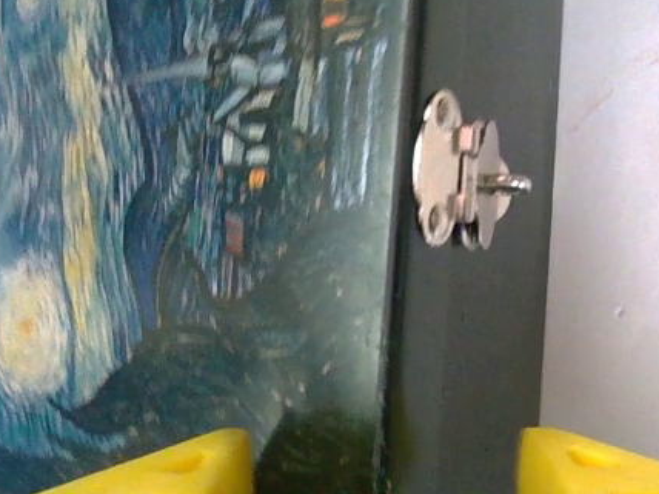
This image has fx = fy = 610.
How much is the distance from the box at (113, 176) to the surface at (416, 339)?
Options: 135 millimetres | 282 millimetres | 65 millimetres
65 millimetres
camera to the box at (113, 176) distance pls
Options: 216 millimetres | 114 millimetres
114 millimetres
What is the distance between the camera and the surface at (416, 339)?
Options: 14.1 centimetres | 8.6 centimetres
8.6 centimetres
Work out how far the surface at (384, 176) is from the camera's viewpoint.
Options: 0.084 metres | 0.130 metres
0.084 metres
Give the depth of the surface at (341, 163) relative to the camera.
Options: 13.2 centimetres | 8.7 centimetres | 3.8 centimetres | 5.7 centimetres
8.7 centimetres
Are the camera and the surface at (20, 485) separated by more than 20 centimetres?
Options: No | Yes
No
